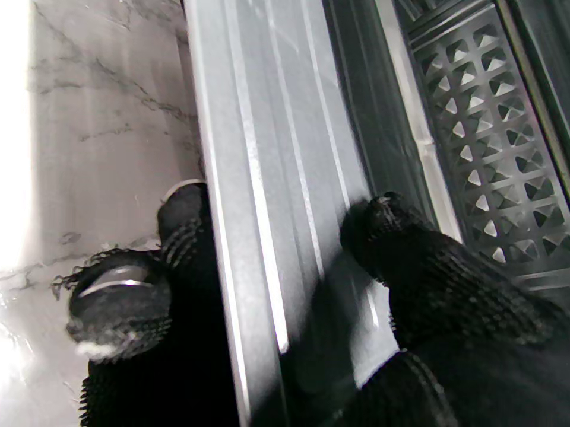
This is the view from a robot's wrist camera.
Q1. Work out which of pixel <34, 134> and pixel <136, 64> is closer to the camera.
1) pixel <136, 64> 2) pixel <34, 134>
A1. 2)

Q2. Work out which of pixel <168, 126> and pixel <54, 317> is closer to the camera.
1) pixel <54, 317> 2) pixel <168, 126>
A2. 1)

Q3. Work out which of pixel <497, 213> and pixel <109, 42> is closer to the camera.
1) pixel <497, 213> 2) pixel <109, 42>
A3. 2)

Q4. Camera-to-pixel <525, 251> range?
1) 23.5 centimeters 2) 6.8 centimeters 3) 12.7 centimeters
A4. 1)

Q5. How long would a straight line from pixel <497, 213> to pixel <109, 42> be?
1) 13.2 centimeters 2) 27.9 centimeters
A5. 2)

